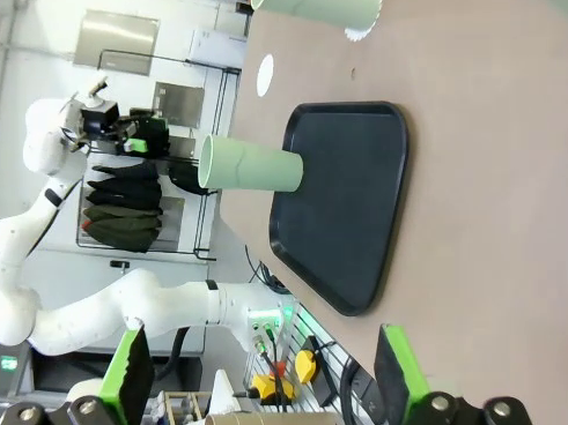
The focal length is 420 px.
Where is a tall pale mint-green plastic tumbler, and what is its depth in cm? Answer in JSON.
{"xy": [231, 164], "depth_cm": 62.8}
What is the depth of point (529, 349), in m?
0.267
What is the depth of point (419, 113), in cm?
42.2
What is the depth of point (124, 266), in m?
4.353
